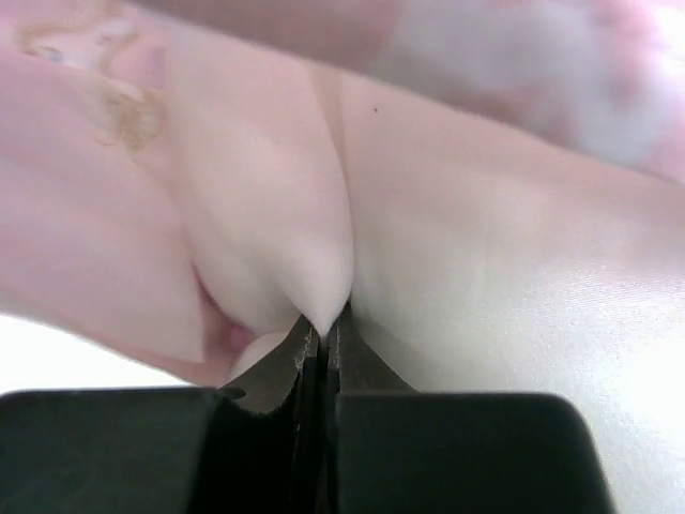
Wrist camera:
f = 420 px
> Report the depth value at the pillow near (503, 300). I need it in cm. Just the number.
14.1
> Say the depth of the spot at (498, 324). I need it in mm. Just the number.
140
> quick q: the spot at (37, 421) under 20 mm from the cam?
no
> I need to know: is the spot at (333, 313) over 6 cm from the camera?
yes
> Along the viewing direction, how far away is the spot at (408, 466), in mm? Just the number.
31
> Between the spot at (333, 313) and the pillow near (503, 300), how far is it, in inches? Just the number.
2.3
